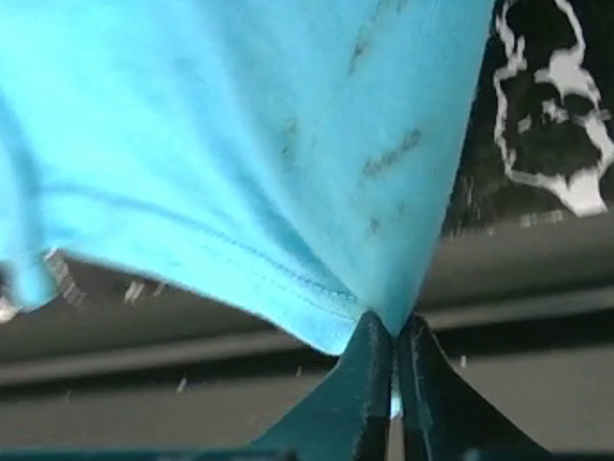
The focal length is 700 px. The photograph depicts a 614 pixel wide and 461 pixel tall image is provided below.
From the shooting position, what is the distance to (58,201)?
0.198 meters

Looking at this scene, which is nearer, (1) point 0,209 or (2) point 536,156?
(2) point 536,156

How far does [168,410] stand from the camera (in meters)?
0.268

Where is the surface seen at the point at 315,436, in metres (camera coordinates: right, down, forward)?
(0.001, 0.025, 0.084)

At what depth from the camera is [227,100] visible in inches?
6.11

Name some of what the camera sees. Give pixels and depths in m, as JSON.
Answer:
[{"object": "cyan cloth", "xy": [182, 38], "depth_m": 0.151}]

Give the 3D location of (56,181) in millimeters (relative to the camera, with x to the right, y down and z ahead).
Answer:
(-65, -13, 194)

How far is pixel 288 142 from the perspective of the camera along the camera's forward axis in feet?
0.507

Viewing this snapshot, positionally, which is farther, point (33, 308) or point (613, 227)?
point (33, 308)

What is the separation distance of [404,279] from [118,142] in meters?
0.077

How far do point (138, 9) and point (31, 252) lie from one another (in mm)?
94

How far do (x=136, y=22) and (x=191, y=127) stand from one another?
0.98 inches

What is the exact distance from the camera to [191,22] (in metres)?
0.147

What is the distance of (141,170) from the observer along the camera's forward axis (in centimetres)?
17.8

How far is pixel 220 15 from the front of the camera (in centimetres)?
14.4

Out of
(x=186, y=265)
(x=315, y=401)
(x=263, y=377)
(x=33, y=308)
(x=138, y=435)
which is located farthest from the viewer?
(x=138, y=435)

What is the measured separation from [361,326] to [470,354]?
7.1cm

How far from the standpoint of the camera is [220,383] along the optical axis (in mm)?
245
